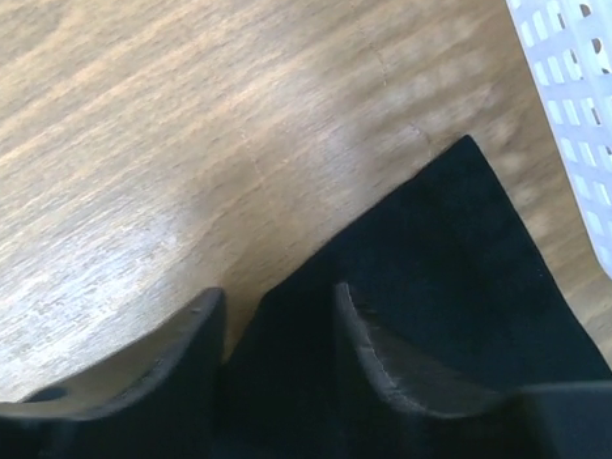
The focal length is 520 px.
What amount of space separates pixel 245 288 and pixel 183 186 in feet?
0.117

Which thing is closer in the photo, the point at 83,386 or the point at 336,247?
the point at 83,386

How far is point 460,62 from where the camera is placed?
0.509 ft

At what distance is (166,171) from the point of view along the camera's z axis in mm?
153

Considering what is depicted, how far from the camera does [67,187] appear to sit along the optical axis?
5.95 inches

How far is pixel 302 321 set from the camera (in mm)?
157

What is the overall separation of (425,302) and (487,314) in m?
0.020

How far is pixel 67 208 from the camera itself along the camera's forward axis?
0.497ft

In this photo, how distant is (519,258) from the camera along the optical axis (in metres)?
0.161

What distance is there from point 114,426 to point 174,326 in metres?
0.050

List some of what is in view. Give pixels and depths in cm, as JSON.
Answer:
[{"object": "black cloth", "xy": [464, 268], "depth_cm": 16.1}]

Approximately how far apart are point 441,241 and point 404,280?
0.054ft

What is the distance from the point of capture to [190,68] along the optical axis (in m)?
0.150

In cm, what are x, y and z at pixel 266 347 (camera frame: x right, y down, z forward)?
(-1.2, 3.5, 15.5)

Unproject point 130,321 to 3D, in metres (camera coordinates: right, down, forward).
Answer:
(-0.054, 0.028, 0.156)

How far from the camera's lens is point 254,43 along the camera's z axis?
151 millimetres

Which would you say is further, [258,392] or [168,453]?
[258,392]
